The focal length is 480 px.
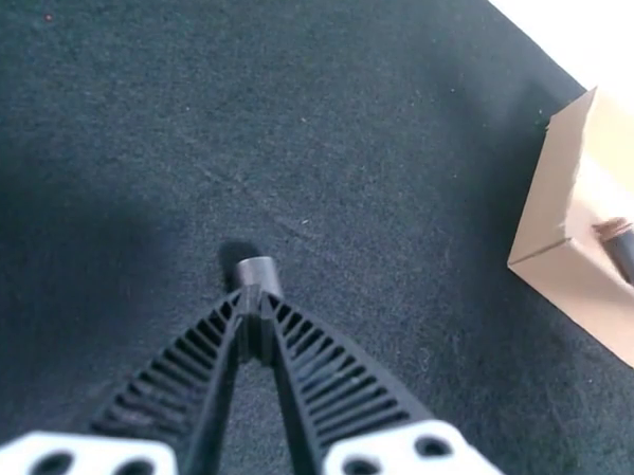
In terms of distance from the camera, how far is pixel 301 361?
9.9 centimetres

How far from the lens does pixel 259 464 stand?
0.162m

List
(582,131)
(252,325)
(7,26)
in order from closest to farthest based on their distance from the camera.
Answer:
(252,325) < (7,26) < (582,131)

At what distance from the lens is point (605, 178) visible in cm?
31.5

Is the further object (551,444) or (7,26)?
(551,444)

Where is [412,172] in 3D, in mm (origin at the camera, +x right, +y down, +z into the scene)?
(49, -33, 246)

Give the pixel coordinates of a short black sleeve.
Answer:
[254, 274]

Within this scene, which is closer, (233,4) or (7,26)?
(7,26)

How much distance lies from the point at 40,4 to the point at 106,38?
28 mm

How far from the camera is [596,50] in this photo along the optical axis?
35.7cm

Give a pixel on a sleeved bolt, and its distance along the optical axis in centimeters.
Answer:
[628, 252], 28.3 centimeters

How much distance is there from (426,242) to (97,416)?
178 mm

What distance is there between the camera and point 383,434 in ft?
0.260

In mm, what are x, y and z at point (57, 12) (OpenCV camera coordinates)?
(-106, -92, 192)

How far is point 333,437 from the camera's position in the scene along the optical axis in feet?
0.266

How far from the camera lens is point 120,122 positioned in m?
0.185

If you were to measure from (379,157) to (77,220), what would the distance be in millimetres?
141

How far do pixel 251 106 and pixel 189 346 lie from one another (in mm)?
142

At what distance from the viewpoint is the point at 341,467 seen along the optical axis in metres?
0.073
